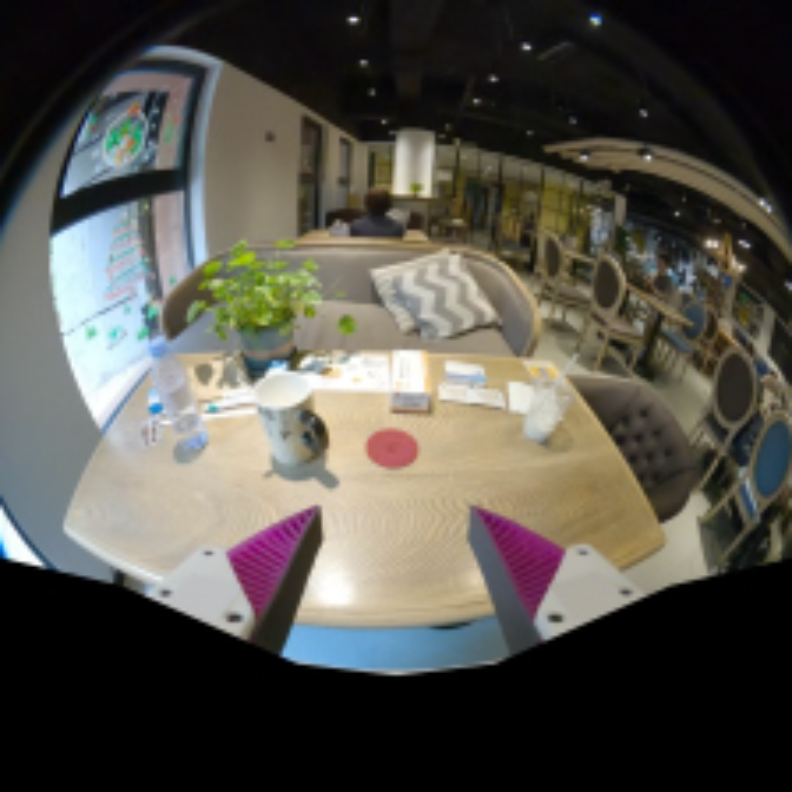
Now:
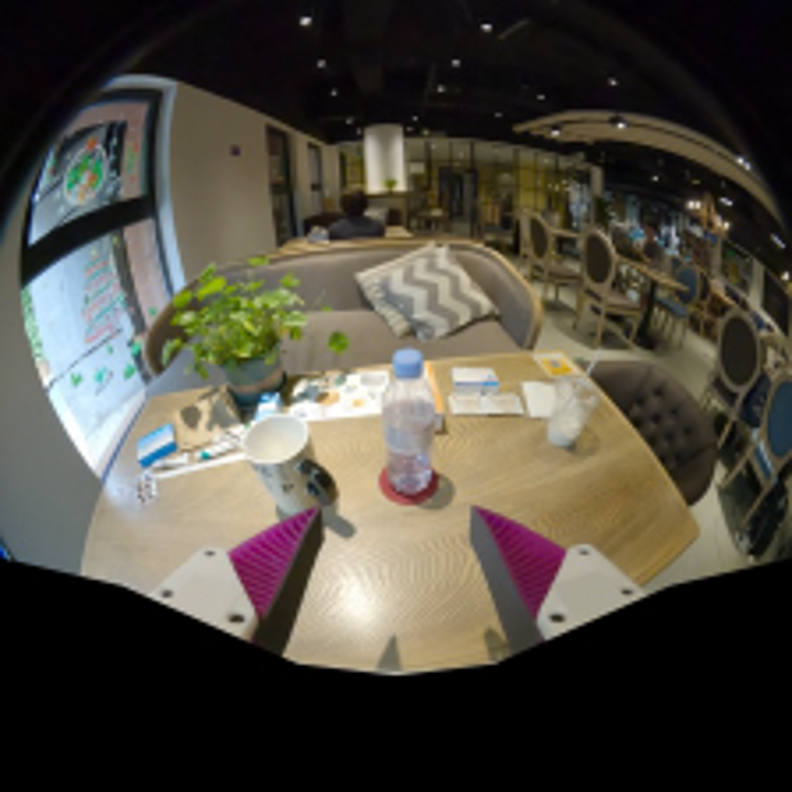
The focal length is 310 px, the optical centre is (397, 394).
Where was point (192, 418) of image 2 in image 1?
[205, 375]
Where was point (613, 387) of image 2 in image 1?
[599, 403]
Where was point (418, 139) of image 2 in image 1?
[450, 148]
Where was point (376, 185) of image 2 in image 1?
[402, 188]
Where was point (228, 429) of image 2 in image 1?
[236, 389]
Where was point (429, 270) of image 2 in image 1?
[440, 275]
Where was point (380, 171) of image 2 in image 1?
[407, 174]
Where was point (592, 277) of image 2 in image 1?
[599, 302]
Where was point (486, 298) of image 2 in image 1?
[490, 308]
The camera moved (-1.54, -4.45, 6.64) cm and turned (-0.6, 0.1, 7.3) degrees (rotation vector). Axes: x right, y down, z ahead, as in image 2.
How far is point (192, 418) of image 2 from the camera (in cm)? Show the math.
In image 1: (205, 375)
Lens distortion: too large to triangulate
Depth by eye: about 53.5 cm
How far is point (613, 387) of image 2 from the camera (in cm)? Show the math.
In image 1: (599, 403)
Lens distortion: too large to triangulate
Depth by eye: about 85.9 cm
